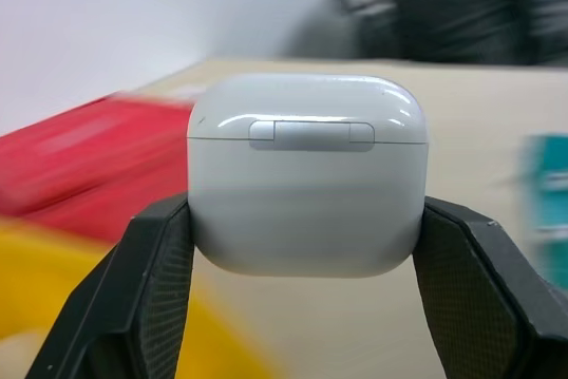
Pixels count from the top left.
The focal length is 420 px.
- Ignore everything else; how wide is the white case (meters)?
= 0.050
